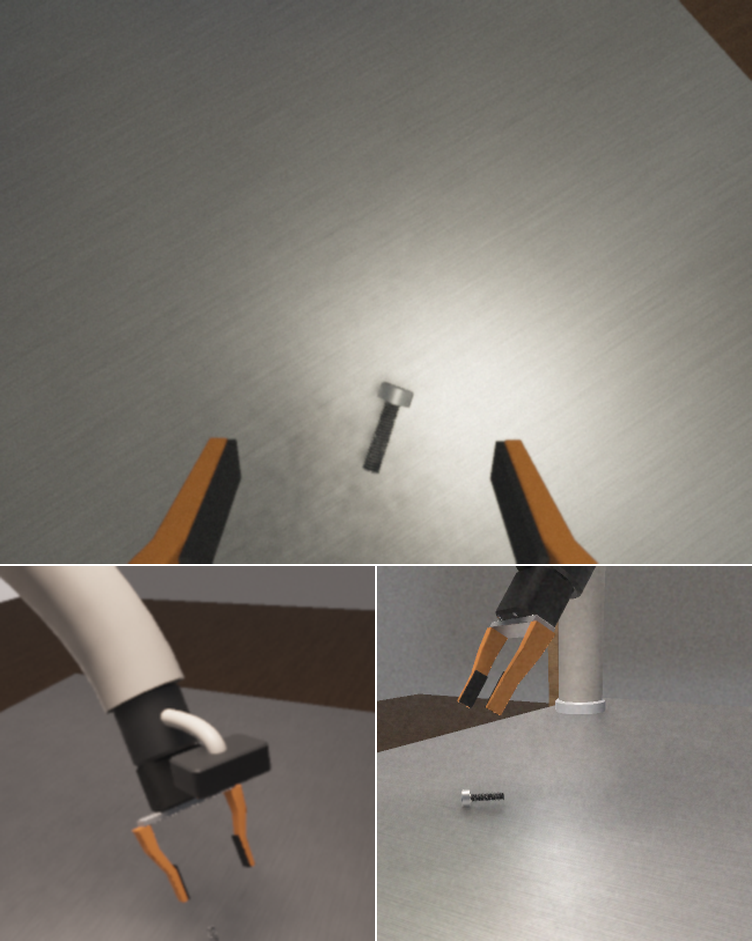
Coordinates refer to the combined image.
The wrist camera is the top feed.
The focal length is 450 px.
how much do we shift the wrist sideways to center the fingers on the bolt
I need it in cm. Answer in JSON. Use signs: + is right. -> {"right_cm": 0.7}
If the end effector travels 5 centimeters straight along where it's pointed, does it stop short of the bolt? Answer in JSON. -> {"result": true}
